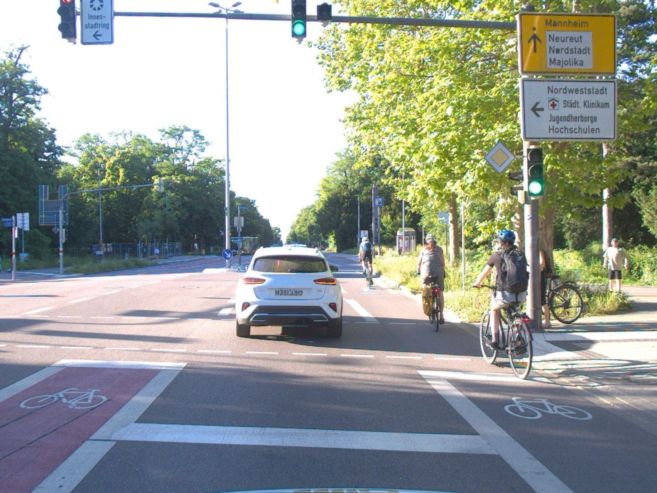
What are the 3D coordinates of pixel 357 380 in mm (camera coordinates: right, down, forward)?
(333, 1491, 7795)

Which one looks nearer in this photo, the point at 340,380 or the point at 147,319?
the point at 340,380

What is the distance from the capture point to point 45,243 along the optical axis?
5338 centimetres

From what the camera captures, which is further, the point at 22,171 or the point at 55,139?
the point at 55,139

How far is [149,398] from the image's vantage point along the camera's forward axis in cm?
674

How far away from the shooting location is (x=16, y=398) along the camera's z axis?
21.8 feet

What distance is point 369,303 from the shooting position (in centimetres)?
1762

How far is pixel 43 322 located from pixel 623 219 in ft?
245

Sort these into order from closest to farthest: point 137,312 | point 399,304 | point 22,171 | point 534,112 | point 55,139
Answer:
1. point 534,112
2. point 137,312
3. point 399,304
4. point 22,171
5. point 55,139

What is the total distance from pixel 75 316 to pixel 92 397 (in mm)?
8154

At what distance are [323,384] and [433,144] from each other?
7099mm

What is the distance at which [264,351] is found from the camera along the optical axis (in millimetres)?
9740

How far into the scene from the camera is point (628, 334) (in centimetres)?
1105

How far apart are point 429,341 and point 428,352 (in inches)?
46.8

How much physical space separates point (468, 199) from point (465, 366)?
821cm

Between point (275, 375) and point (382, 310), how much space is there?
819 centimetres

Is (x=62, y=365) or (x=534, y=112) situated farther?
(x=534, y=112)

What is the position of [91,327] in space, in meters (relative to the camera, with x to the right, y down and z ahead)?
(-4.42, 1.44, 12.26)

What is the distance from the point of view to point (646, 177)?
61.7 m

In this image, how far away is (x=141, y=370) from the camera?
26.9 feet

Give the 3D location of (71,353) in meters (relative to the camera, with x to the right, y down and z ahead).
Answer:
(-3.66, 1.46, 9.37)

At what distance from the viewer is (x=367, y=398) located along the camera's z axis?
696 centimetres

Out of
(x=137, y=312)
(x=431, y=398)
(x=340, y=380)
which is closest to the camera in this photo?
(x=431, y=398)
